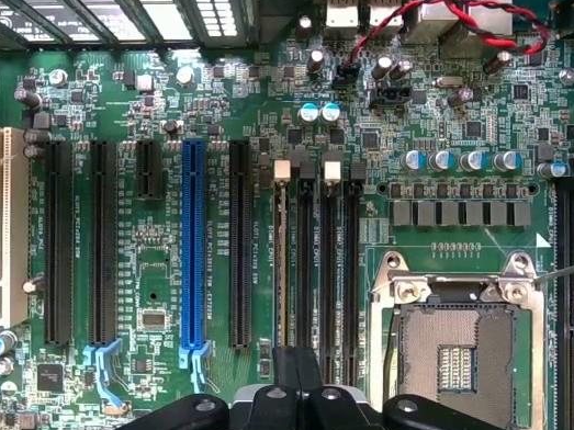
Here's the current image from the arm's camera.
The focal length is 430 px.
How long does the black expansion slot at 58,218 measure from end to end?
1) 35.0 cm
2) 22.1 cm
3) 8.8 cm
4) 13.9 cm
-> 3
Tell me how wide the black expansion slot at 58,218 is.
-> 1.1 cm.
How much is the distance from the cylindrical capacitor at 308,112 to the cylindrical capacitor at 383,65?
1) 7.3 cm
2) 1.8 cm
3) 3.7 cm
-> 3
